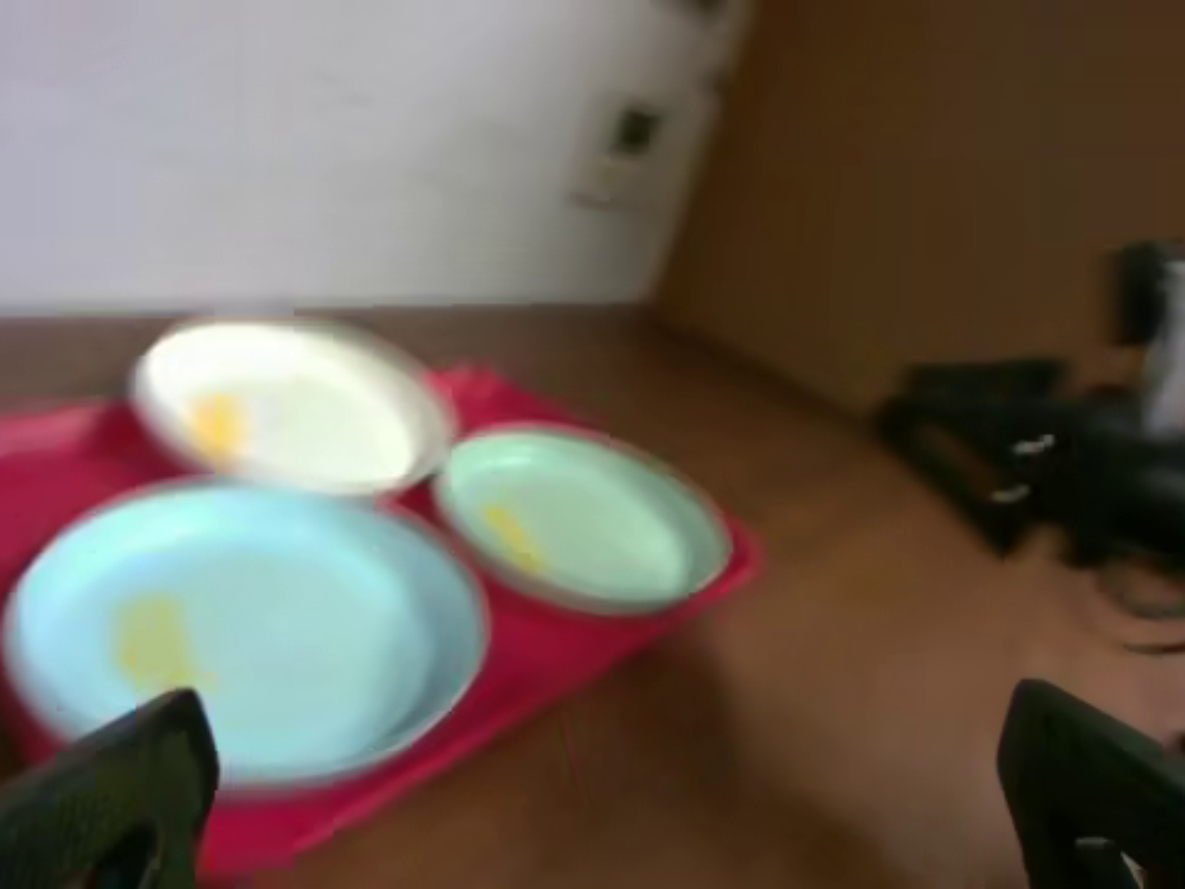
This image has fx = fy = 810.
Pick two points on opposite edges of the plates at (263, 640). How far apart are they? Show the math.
Real size: about 18.3 cm
Endpoints: (6, 605), (480, 671)
Size in the image = sqrt((480 - 6)^2 + (671 - 605)^2) = 479 px
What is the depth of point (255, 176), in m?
0.626
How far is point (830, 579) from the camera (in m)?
0.567
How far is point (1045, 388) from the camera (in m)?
0.398
